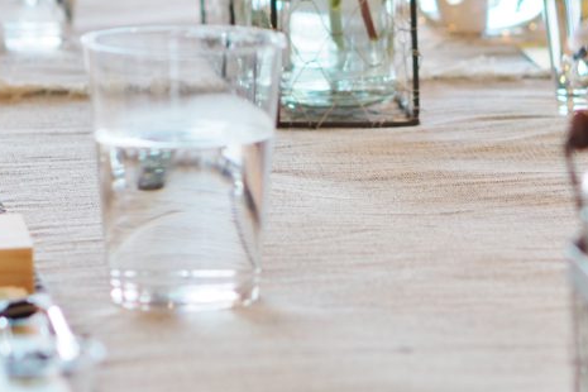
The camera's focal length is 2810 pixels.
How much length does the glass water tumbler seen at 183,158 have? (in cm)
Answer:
Approximately 10.7 centimeters.
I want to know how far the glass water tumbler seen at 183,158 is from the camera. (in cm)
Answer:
I'd estimate 106.3 centimeters.
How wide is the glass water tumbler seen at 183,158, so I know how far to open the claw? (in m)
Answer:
The glass water tumbler seen at 183,158: about 0.065 meters.
